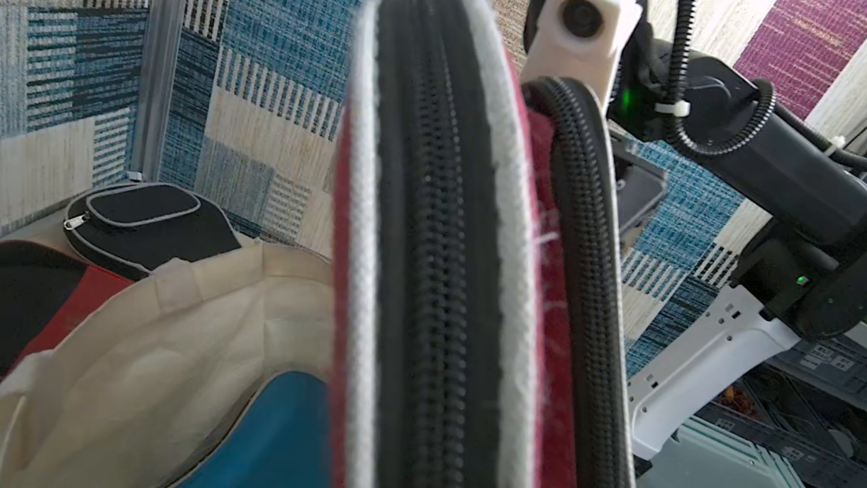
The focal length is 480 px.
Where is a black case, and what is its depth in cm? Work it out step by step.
Position in the image: (134, 227)
Edges: (73, 247), (216, 204)
Span in pixels = √((216 − 73)² + (247 − 204)²) = 149 px
True span ≈ 19.4 cm
Depth = focal length × true span ÷ span in pixels = 480 × 19.4 ÷ 149 = 62.5 cm
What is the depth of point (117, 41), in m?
0.656
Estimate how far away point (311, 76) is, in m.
0.715
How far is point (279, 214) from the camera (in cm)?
81.6
